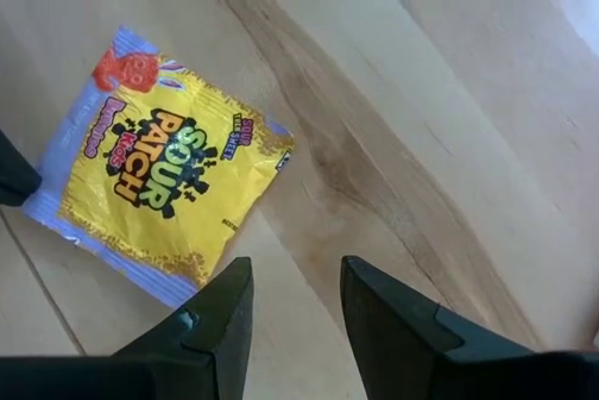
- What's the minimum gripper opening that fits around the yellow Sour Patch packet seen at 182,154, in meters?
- 0.07 m
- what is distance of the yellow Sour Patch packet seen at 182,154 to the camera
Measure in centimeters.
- 14 cm
